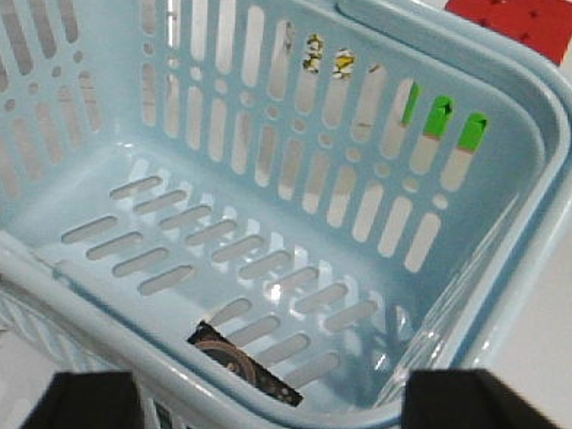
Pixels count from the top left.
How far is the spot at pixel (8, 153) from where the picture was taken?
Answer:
About 43.1 cm.
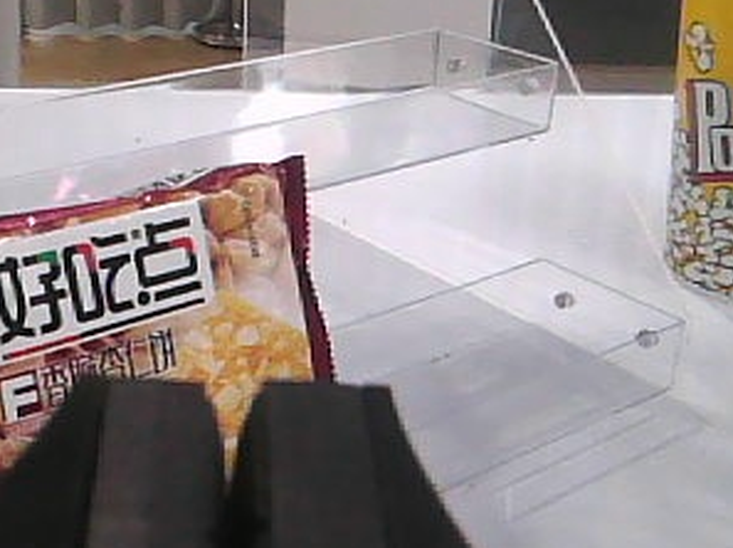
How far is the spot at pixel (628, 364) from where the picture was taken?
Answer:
About 56.2 cm.
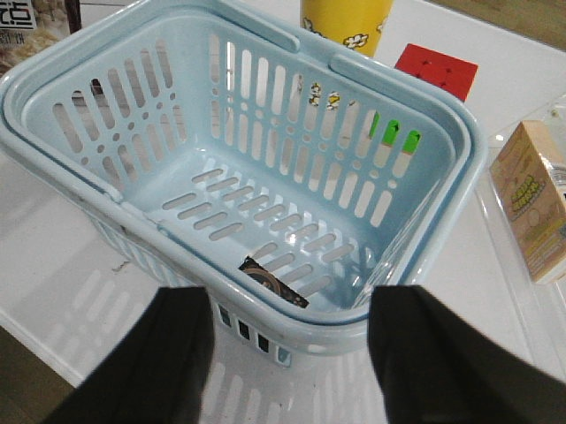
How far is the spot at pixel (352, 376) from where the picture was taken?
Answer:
About 38.9 cm.
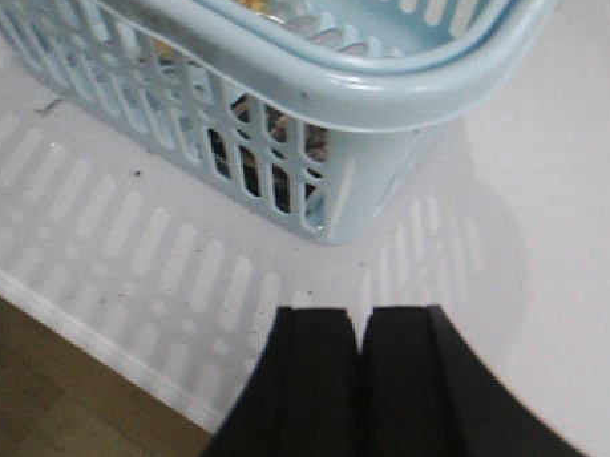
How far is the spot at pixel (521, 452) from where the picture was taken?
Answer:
About 7.5 cm.
